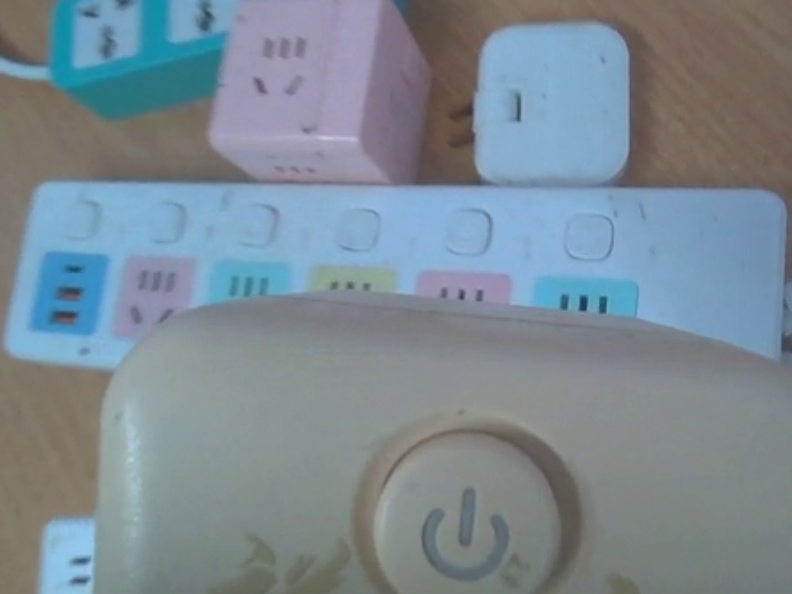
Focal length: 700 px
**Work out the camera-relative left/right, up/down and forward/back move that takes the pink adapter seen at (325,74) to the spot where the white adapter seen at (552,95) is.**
3.1 inches right, 0.0 inches down and 0.8 inches forward.

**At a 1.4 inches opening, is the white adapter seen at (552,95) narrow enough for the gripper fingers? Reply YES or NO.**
NO.

